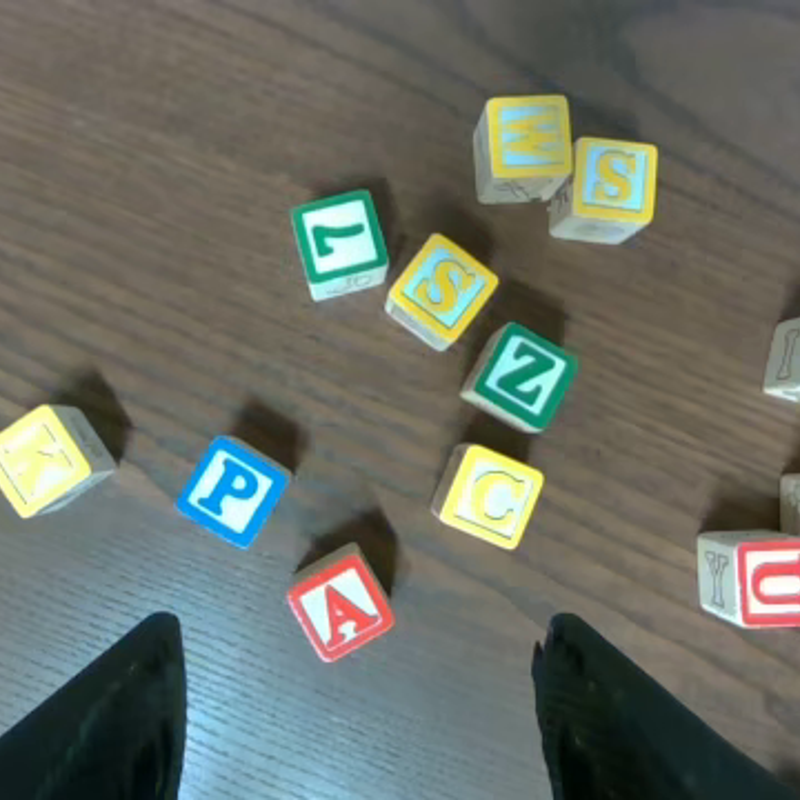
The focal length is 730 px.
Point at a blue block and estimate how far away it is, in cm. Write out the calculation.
Position in the image: (241, 481)
Edge pixels: (210, 530), (257, 452)
Apparent span = √((257 - 210)² + (530 - 452)²) = 91 px
True span ≈ 3.2 cm
Distance = focal length × true span / apparent span = 730 × 3.2 / 91 = 25.7 cm
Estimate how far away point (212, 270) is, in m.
0.291
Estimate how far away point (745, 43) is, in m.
0.300
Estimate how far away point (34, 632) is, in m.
0.282
